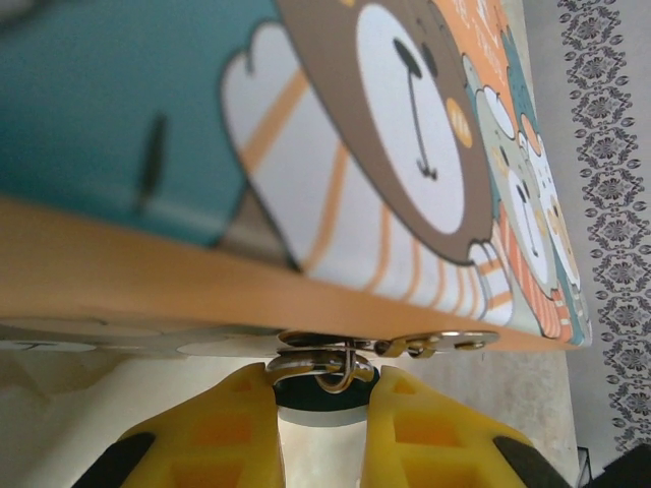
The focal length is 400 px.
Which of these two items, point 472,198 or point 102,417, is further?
point 102,417

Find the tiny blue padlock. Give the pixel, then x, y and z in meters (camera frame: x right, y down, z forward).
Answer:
(320,400), at (0.000, 0.033, 0.086)

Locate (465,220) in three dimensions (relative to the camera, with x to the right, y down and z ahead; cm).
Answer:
(2.4, -0.4, 6.5)

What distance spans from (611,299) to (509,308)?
2.044 ft

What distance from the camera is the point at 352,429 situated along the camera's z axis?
6.71 inches

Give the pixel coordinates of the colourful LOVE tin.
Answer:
[336, 133]

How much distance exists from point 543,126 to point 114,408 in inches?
27.21

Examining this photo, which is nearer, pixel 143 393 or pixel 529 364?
pixel 143 393

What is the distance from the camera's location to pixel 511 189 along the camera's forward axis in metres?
0.091

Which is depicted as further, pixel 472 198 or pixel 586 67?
pixel 586 67

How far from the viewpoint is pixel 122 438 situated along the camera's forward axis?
0.204ft

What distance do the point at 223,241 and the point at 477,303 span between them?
0.042 metres

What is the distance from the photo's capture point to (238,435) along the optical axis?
2.78 inches

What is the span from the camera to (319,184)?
44mm

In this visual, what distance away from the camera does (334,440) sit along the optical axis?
0.161 meters

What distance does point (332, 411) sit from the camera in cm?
8.5

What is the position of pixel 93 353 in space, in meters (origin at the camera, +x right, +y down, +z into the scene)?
(-0.056, 0.026, 0.098)

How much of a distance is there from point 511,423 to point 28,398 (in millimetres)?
352

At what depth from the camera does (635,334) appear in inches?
21.31
